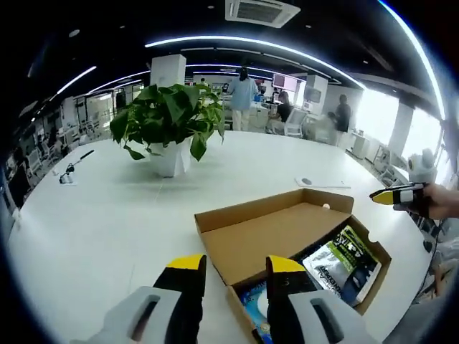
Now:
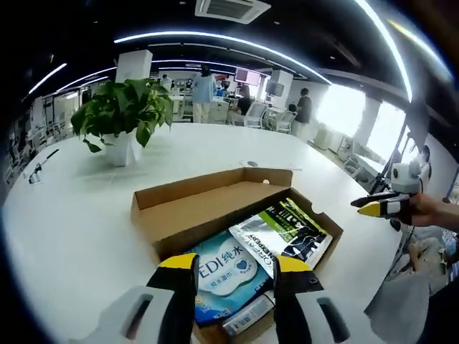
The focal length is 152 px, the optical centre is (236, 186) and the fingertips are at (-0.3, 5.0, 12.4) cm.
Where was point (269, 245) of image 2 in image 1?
[335, 276]
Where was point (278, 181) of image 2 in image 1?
[339, 207]
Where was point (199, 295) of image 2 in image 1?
[264, 323]
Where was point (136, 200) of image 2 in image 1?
[197, 223]
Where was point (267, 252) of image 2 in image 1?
[333, 283]
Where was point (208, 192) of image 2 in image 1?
[271, 215]
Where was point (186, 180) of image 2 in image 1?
[251, 203]
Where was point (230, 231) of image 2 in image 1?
[303, 263]
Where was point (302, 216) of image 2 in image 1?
[360, 245]
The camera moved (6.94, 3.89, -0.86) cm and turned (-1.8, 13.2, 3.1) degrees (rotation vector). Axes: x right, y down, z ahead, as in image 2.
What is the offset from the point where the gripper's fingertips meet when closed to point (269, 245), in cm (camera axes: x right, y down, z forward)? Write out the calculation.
Match in image 1: (335, 276)
Lens distortion: too large to triangulate
Depth ≈ 21.0 cm
Right of the camera ≈ 4.9 cm
Down from the camera ≈ 8.9 cm
From the fingertips = (right, down, depth) - fingertips = (4.9, 8.9, 21.0) - (-0.3, 5.0, 12.4) = (5.2, 3.9, 8.6) cm
Between the fingers? no
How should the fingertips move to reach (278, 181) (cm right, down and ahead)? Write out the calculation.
Match in image 1: (339, 207)
Lens distortion: too large to triangulate
Depth ≈ 34.6 cm
Right of the camera ≈ 9.9 cm
Down from the camera ≈ -1.0 cm
From the fingertips = (right, down, depth) - fingertips = (9.9, -1.0, 34.6) - (-0.3, 5.0, 12.4) = (10.2, -6.0, 22.2) cm
Between the fingers? no
